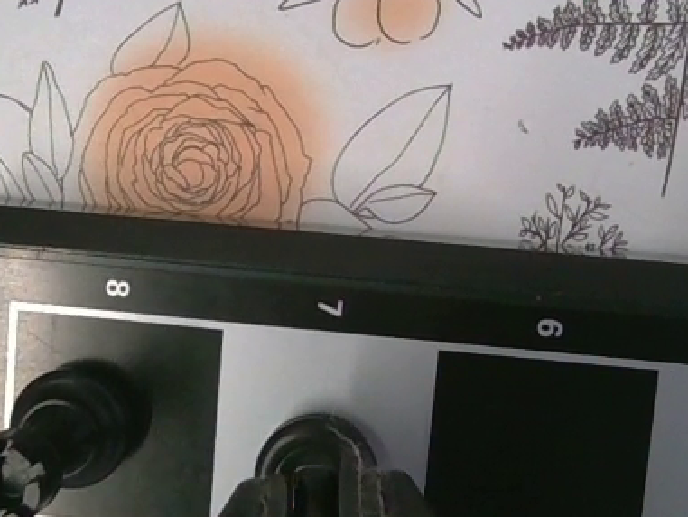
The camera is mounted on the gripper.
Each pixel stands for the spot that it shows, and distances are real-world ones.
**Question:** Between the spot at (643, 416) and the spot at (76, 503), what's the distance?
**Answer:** 8.5cm

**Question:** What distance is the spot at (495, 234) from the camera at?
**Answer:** 12.8cm

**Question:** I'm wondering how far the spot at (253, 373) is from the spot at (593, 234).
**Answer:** 5.9cm

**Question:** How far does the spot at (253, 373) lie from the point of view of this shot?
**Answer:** 11.5cm

